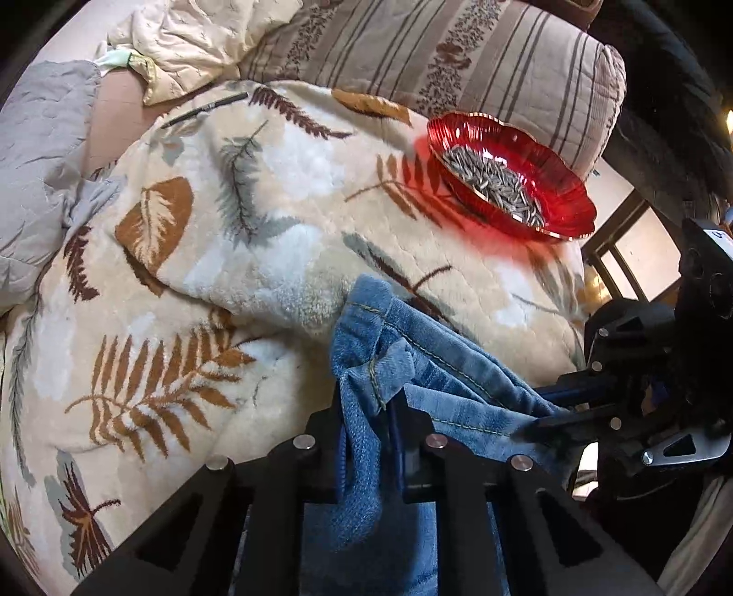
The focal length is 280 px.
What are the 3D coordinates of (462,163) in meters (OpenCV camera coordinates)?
(0.108, -0.170, 0.268)

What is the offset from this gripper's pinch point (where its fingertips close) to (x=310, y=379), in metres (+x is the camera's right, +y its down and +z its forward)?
(-0.033, 0.004, 0.034)

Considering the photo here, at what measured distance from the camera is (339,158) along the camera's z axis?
0.265 metres

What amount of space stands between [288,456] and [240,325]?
0.117 metres

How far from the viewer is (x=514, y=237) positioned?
9.10 inches

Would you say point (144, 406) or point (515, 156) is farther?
point (515, 156)

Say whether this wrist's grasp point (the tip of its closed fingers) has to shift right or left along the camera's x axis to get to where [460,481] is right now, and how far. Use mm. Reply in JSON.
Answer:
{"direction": "right", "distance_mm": 24}

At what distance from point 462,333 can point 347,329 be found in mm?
99

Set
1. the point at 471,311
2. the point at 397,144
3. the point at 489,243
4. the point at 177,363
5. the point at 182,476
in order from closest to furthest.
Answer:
the point at 182,476, the point at 177,363, the point at 471,311, the point at 489,243, the point at 397,144

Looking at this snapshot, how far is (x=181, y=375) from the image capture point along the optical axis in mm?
154

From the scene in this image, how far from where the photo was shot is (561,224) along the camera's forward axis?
0.248 m

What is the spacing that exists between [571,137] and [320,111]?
1.143ft

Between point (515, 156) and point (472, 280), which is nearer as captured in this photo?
point (472, 280)

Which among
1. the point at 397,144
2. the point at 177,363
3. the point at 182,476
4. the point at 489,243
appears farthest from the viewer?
the point at 397,144

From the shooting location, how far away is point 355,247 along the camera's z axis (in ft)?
0.701

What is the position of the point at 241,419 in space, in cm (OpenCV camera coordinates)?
(-7.4, 6.2, 14.9)

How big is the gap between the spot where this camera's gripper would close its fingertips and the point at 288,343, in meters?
0.065

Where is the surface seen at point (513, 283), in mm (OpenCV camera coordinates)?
(124, -27, 212)

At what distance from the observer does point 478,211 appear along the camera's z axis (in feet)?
0.745

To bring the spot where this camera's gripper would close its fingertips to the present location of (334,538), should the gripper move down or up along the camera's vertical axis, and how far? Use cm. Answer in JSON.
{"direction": "down", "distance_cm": 4.7}

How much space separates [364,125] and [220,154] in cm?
17.5

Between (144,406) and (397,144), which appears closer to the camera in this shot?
(144,406)

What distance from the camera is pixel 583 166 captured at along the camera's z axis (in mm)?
257

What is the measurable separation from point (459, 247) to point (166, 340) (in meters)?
0.240

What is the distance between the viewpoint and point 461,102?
0.287 metres

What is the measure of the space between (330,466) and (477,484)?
1.58 inches

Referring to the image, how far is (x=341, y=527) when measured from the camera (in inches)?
3.16
